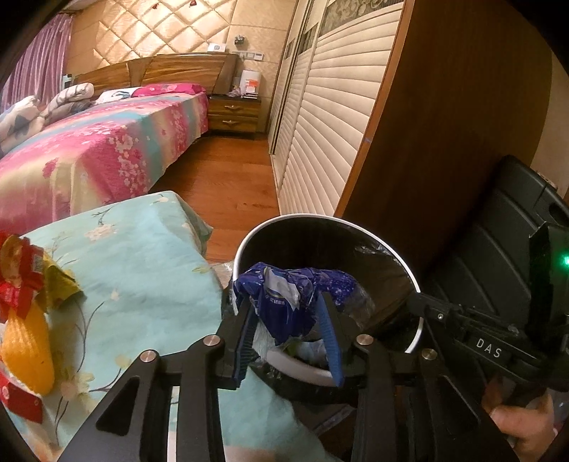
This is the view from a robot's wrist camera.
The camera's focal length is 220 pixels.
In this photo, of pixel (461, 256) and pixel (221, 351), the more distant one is pixel (461, 256).
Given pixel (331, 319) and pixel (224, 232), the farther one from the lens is pixel (224, 232).
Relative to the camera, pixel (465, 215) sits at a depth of 47.2 cm.
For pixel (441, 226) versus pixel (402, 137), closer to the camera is pixel (402, 137).
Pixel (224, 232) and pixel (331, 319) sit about 96.3 cm from each other.
